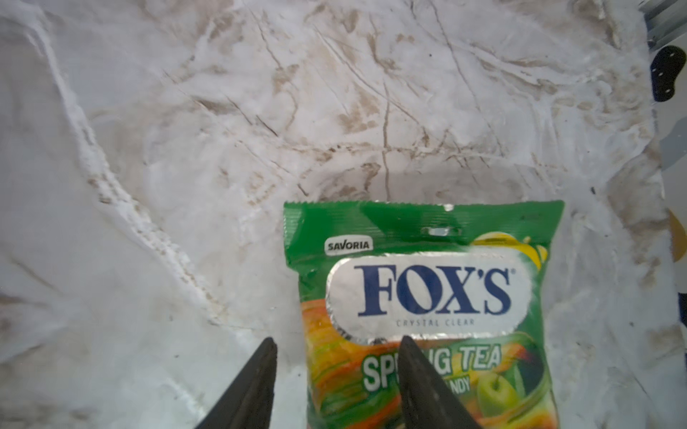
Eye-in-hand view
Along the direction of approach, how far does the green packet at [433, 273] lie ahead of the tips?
0.5 in.
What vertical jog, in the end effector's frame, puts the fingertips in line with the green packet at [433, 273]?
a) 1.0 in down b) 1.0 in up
b
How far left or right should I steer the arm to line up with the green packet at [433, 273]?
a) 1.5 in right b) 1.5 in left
a
